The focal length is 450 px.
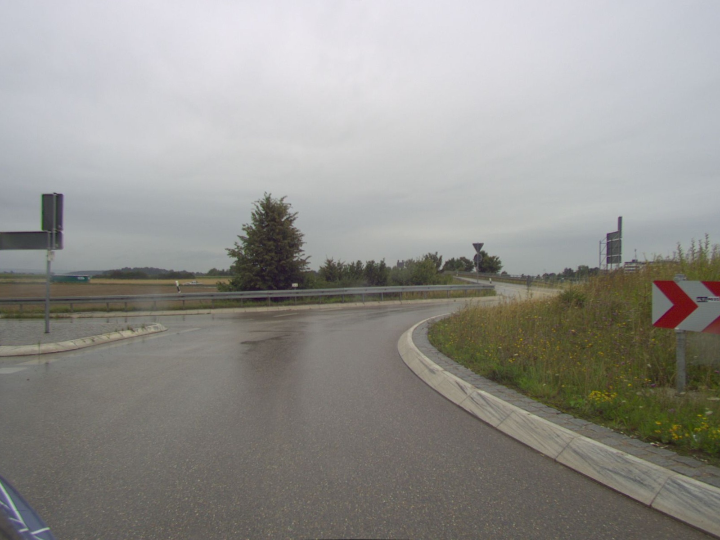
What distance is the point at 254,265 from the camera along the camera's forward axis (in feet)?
83.7

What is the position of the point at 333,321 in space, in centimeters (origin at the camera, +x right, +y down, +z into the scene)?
(-89, 173, 1535)

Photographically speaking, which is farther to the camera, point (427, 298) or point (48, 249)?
point (427, 298)

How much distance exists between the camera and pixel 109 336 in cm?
1105

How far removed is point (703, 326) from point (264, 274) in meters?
22.3

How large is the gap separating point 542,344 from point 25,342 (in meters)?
10.5

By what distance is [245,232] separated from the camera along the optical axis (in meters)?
26.3

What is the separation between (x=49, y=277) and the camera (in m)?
11.3

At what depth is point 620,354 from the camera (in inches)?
248

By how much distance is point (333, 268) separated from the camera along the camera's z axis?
31.5 meters

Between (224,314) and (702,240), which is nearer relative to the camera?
(702,240)

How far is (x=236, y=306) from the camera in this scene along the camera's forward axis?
856 inches

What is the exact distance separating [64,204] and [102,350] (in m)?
4.15

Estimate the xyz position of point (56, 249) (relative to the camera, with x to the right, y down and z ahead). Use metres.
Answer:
(-7.61, -0.51, 11.26)

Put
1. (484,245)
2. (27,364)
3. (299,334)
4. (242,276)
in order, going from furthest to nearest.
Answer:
(484,245)
(242,276)
(299,334)
(27,364)

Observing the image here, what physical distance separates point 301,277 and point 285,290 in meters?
1.20

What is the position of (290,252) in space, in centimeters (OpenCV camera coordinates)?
(-412, -99, 2665)

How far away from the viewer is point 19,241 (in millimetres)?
11440

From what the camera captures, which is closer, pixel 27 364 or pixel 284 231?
pixel 27 364

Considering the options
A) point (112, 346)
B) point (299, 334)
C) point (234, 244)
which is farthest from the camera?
point (234, 244)

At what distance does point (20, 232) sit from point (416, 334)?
1017cm

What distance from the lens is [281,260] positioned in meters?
25.7

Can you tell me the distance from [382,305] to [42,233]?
15806mm
